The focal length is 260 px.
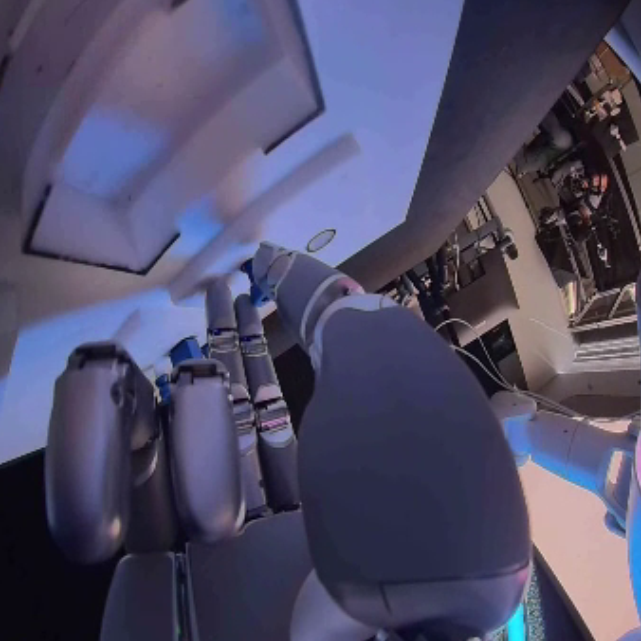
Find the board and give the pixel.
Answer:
[380, 21]

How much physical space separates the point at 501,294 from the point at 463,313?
9.67 inches

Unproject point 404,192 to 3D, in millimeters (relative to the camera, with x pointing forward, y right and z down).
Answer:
(192, 67, -84)

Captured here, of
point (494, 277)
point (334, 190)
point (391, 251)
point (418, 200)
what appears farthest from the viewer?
point (494, 277)

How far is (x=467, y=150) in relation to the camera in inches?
7.09

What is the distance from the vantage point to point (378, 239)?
271 millimetres

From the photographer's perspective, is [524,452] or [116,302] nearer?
[116,302]

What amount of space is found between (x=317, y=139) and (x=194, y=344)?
5.62 inches

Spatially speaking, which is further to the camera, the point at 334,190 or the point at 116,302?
the point at 334,190

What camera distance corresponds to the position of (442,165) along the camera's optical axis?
0.186 meters

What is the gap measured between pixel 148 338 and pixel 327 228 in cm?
13.0

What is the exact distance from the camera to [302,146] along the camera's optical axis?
0.094 metres

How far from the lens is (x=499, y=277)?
48.18 inches

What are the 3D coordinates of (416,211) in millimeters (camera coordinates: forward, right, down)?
(256, 102, -95)

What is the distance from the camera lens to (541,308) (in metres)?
2.045

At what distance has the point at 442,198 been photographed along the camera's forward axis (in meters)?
0.261

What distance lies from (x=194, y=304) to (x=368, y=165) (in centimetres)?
11.6

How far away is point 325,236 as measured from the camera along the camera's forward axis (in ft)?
0.547
